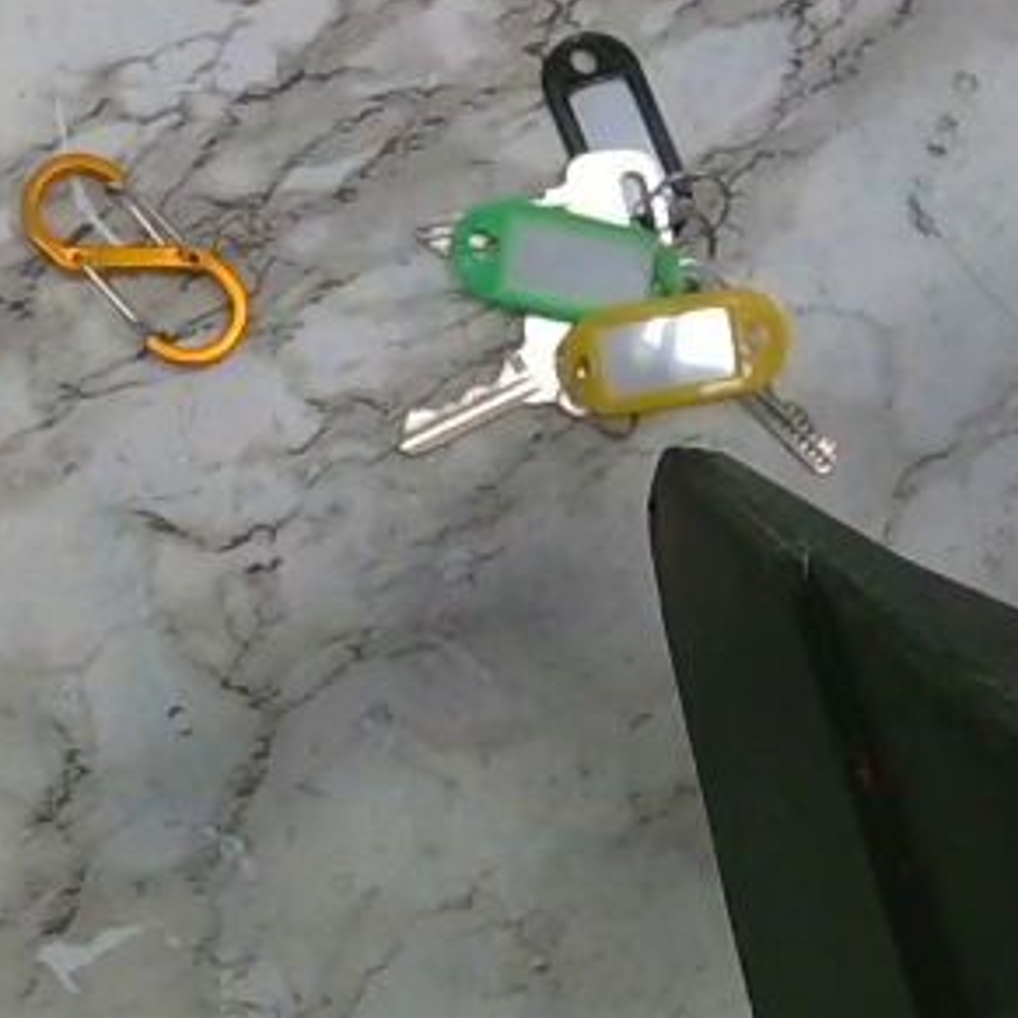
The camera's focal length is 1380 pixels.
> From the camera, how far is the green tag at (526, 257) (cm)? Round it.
28
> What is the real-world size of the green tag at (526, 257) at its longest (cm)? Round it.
5
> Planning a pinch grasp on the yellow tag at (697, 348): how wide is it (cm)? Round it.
2
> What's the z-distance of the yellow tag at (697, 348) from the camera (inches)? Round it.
11
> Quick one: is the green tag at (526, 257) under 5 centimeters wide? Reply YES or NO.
YES
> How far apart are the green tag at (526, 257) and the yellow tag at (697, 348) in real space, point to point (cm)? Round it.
4
